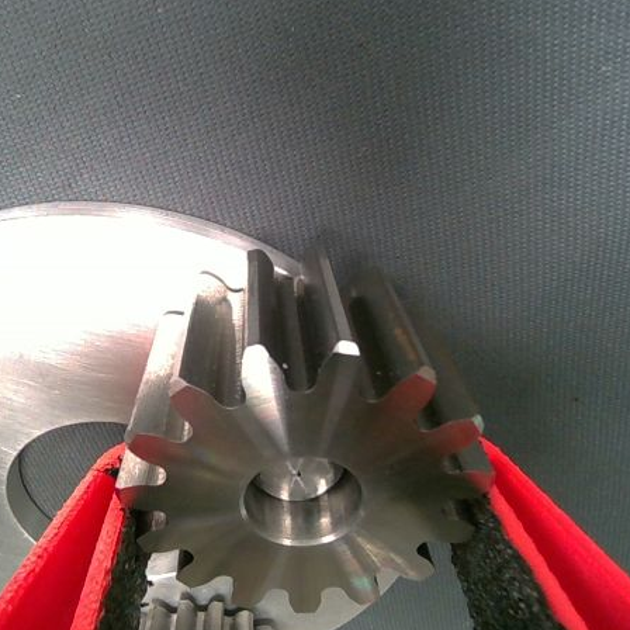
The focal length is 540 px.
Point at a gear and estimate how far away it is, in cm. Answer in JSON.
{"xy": [301, 447], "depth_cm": 6.8}
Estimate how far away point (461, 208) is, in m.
0.093
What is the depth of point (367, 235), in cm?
9.6
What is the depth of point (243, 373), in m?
0.064
